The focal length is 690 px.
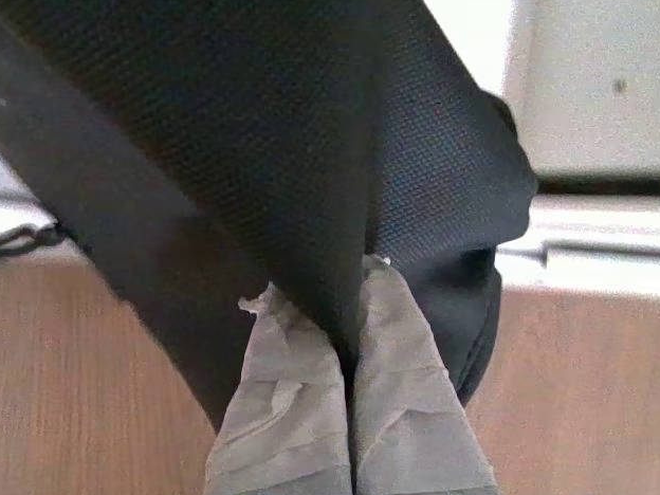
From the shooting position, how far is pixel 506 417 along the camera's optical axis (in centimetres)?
81.4

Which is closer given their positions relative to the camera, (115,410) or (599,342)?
(115,410)

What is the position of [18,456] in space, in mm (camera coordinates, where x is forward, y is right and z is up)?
(435, -210, -141)

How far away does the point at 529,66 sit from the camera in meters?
0.655

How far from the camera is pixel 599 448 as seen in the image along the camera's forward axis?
0.966 meters

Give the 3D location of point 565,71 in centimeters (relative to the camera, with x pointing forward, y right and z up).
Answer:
(62.5, 20.2, 15.1)

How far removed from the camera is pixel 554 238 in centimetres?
59.6

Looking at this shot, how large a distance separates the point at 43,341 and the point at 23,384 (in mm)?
32

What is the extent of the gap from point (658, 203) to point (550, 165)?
106mm

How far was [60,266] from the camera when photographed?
0.454 m

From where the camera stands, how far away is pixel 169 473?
0.514 meters

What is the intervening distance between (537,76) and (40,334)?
0.479 metres

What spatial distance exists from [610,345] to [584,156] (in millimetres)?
463

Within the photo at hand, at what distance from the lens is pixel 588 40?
2.002 ft

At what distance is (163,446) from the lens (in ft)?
1.671

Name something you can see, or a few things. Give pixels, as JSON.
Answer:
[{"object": "thin chain-like strap", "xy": [4, 244]}]

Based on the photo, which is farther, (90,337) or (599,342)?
(599,342)
